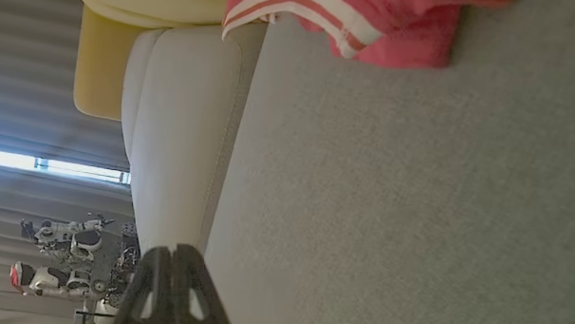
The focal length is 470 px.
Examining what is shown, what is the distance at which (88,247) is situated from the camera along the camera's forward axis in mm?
3505

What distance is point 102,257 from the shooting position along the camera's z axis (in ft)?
11.52

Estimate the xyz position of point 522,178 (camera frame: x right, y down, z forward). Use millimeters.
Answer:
(71, 6, 167)

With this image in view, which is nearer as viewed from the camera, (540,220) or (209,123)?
(540,220)

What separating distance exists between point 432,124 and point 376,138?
3.2cm

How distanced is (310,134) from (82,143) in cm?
387.2

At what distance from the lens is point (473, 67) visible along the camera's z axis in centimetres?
19.3

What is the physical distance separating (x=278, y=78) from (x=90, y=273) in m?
3.66

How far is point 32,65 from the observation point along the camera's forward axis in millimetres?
3497

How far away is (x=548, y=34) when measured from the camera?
0.561 ft

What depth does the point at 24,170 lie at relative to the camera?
11.838 feet

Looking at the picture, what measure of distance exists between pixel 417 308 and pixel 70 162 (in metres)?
4.01

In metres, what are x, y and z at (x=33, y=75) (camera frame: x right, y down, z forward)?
(-2.014, -0.728, 3.511)

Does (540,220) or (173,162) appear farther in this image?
(173,162)

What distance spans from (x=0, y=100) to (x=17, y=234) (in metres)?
1.17

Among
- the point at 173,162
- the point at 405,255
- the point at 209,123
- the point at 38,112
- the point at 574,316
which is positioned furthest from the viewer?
the point at 38,112

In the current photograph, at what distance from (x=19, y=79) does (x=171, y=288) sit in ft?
13.31

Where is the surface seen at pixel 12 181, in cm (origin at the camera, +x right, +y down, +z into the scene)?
(-231.3, 13.5, 359.3)

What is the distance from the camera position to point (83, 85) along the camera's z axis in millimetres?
2833

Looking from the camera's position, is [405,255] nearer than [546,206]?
No

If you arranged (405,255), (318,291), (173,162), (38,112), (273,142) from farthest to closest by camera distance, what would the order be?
(38,112) > (173,162) > (273,142) > (318,291) > (405,255)

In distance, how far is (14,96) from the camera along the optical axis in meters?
3.49

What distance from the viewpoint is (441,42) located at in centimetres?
19.7
